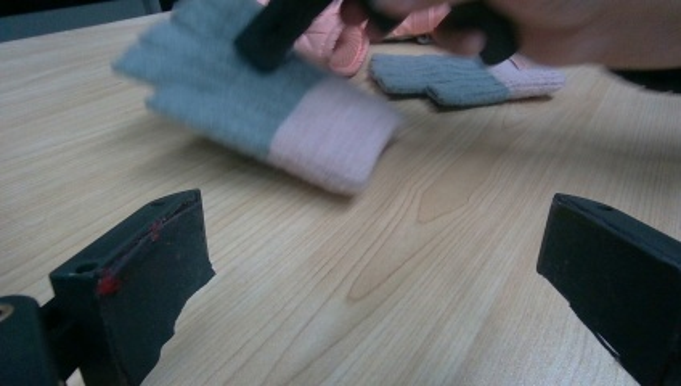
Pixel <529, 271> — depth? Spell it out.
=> one hundred fifty-seven millimetres
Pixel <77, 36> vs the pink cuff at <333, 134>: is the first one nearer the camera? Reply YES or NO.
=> NO
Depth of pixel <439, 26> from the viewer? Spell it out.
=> one hundred ninety-eight millimetres
